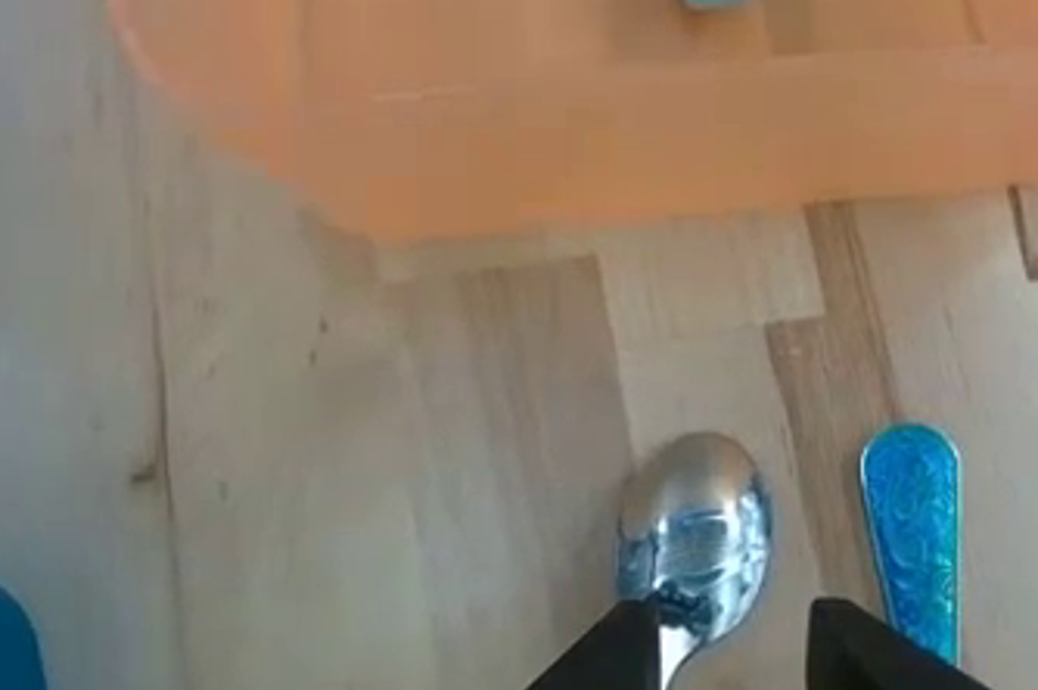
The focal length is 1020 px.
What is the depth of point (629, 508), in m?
0.197
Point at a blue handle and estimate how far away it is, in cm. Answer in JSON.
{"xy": [912, 536], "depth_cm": 19.9}
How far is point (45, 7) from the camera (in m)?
0.204
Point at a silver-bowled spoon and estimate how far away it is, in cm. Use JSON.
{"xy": [697, 526], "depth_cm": 19.5}
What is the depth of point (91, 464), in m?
0.193
